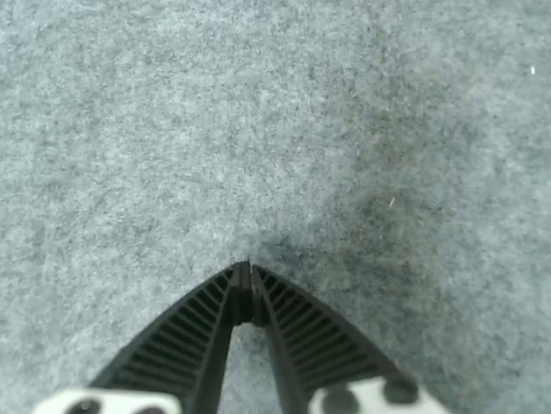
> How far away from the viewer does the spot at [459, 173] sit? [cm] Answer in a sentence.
The camera is separated from the spot at [459, 173] by 16.0 centimeters.
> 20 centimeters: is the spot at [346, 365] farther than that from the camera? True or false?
False.
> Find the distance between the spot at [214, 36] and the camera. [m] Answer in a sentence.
Looking through the camera, the spot at [214, 36] is about 0.180 meters away.
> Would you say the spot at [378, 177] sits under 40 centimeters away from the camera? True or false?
True.
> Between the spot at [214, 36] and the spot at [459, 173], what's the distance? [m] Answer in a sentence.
The direct distance between the spot at [214, 36] and the spot at [459, 173] works out to 0.123 meters.
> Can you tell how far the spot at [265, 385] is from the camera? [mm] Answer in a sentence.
From the lens, the spot at [265, 385] is about 142 millimeters away.
